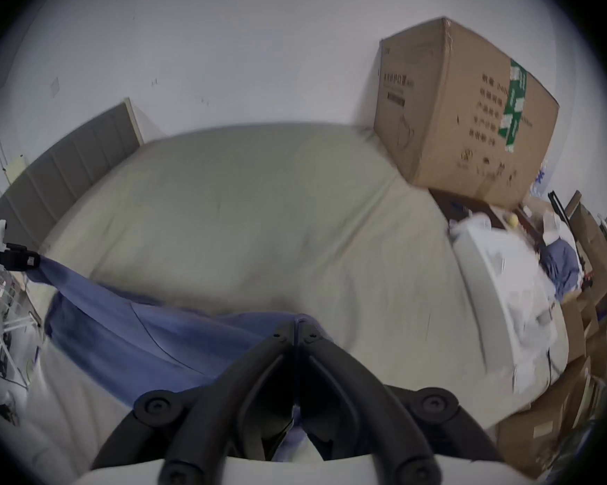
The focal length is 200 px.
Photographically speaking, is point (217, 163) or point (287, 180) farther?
point (217, 163)

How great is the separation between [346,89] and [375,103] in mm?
168

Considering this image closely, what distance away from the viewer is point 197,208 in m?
0.427

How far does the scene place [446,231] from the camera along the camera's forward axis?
0.385 m

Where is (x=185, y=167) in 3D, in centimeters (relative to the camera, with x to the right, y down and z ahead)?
(-41.4, -26.5, 58.8)

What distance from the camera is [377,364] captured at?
0.219 metres

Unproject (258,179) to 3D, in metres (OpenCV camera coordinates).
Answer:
(-0.120, -0.168, 0.505)

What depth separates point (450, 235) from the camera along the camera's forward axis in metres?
0.377

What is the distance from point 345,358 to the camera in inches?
2.74

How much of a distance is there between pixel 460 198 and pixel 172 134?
1.547 m

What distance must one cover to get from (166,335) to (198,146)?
2.691 feet

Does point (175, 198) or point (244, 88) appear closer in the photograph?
point (175, 198)

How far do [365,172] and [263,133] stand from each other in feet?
1.711

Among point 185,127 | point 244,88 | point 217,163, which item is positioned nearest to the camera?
point 217,163

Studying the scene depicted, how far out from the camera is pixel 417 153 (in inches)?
18.23

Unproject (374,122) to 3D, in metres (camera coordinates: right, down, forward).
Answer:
(0.385, -0.638, 0.897)

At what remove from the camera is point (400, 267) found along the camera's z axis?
322 mm

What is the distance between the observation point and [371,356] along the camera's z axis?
22.7 cm

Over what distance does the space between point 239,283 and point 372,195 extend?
366 millimetres

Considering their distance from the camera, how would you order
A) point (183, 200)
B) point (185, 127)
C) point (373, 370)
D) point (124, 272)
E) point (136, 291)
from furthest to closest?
point (185, 127) → point (183, 200) → point (124, 272) → point (136, 291) → point (373, 370)

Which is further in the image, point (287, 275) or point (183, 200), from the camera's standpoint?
point (183, 200)

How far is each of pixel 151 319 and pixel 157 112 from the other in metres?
1.347

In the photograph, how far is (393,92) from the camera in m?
0.580
